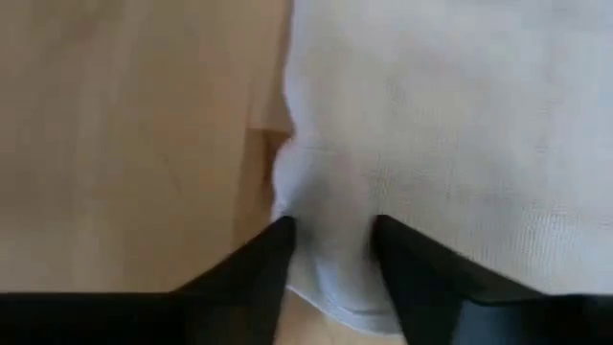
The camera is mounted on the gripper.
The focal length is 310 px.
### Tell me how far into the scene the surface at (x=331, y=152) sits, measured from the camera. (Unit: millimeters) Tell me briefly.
From the viewpoint of this photo, the surface at (x=331, y=152) is 99 millimetres away.

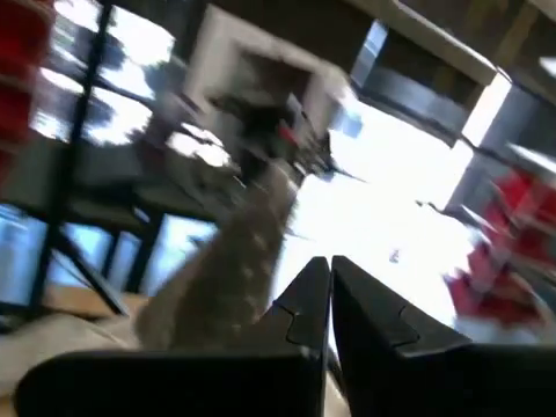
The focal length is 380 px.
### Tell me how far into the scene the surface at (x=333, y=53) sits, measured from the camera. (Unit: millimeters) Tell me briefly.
From the viewpoint of this photo, the surface at (x=333, y=53) is 3202 millimetres away.

